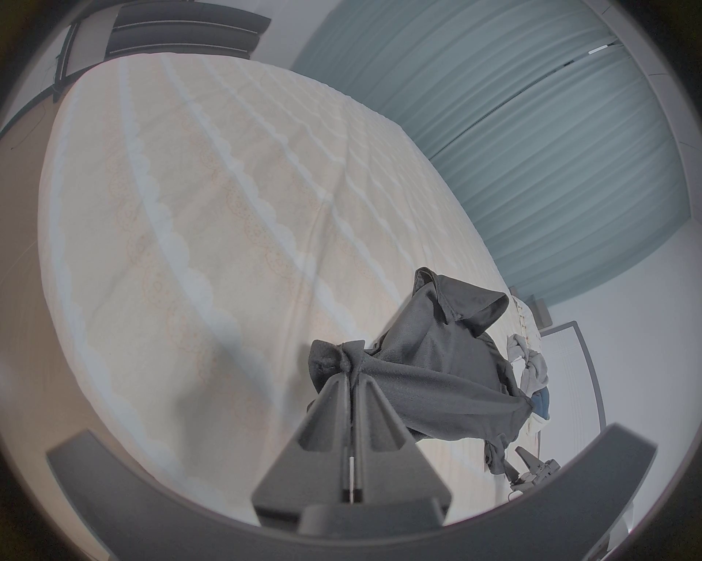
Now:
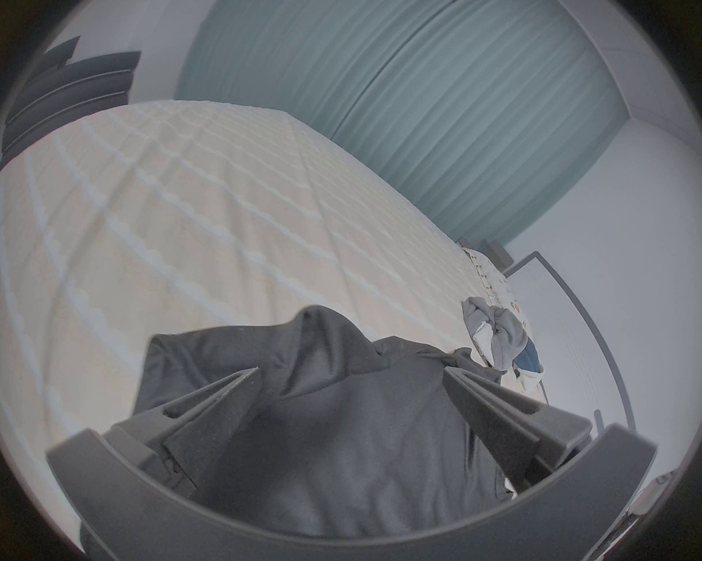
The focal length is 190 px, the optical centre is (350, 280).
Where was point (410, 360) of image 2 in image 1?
[482, 351]
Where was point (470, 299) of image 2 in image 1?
[514, 336]
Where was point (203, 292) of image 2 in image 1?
[411, 260]
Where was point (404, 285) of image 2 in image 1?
hidden
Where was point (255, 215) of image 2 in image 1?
[420, 221]
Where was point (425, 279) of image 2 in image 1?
hidden
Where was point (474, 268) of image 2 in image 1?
[517, 317]
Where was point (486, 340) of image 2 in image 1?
[519, 370]
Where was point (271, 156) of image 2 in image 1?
[412, 172]
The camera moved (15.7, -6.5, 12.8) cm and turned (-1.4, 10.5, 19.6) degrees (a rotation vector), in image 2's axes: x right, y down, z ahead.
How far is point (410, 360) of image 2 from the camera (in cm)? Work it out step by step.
Same point in image 1: (482, 351)
Lens distortion: too large to triangulate
Estimated depth ≈ 25.4 cm
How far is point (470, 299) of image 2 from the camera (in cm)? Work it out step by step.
Same point in image 1: (514, 336)
Lens distortion: too large to triangulate
Estimated depth ≈ 50.9 cm
